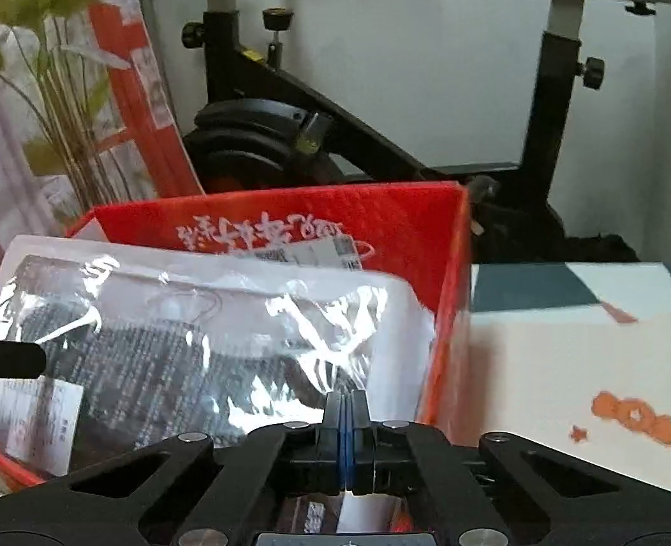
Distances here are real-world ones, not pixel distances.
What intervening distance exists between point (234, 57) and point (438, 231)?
0.66m

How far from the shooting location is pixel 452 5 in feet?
2.76

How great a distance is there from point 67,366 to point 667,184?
100.3 cm

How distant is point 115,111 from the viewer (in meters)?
0.64

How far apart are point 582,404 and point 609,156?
0.87m

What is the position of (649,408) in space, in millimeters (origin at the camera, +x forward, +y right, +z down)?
(245, 198, 84)

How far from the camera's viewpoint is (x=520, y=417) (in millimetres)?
271

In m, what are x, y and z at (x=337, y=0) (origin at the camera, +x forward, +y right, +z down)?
(0.912, 0.000, -0.590)

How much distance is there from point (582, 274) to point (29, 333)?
16.23 inches

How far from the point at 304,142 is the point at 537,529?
2.618 ft

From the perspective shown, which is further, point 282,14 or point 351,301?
point 282,14

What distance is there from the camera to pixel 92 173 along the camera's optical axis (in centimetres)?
61.7

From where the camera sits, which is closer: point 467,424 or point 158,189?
point 467,424

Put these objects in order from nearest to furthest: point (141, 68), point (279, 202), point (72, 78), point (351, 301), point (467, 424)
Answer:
point (351, 301) < point (467, 424) < point (279, 202) < point (72, 78) < point (141, 68)

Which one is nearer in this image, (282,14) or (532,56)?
(282,14)

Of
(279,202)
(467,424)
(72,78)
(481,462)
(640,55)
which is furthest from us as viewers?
(640,55)

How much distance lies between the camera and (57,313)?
8.42 inches

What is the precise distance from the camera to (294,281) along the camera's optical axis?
0.19 metres

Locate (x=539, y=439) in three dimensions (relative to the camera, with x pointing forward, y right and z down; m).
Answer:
(0.255, 0.122, 0.099)

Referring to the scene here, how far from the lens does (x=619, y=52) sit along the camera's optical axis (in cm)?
78.5

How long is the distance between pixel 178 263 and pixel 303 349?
0.244ft

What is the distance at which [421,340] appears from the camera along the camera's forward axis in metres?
0.17

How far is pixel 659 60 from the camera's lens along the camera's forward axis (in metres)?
0.73
